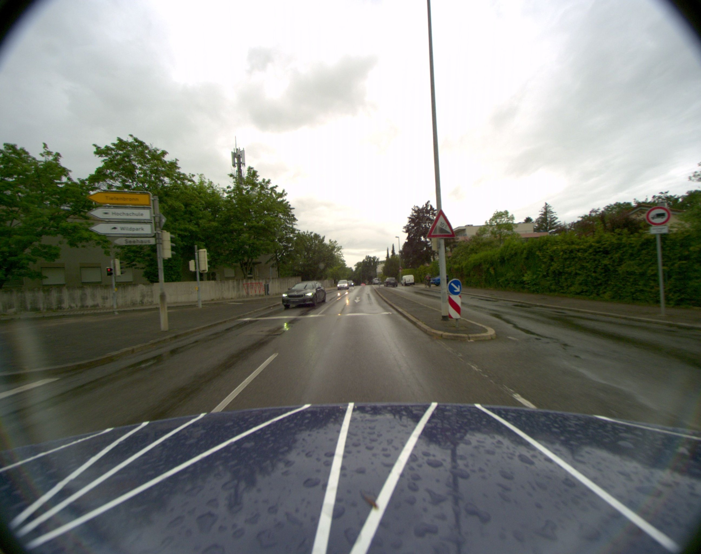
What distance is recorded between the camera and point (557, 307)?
10.7 metres

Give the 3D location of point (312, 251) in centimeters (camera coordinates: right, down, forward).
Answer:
(-835, -594, 5212)

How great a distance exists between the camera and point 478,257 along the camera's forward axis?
2170 cm

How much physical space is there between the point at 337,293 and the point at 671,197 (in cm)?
6869

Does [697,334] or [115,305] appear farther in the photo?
[115,305]

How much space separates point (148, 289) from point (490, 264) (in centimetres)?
2693

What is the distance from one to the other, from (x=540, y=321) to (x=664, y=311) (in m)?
6.26

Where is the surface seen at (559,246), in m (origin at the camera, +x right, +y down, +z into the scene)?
(11.18, -1.79, 13.24)

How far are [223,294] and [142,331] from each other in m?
16.2

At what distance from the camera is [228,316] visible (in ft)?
37.2

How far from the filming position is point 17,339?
25.0ft

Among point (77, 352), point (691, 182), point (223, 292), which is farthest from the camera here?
point (223, 292)

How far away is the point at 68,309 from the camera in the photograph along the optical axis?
16321 millimetres

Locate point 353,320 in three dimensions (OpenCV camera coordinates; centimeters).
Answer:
(8, 155, 949)

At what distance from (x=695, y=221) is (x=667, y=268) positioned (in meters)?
1.95

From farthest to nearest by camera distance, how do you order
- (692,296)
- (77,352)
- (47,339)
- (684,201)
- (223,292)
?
(684,201) → (223,292) → (692,296) → (47,339) → (77,352)

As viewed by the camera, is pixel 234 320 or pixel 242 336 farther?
pixel 234 320

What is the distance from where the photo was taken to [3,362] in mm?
5296

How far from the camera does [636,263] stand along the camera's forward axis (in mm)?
9605

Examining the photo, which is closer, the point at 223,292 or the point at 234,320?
the point at 234,320

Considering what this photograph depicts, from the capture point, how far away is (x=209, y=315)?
39.5ft

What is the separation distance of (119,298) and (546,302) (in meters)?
27.3

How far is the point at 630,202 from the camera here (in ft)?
172
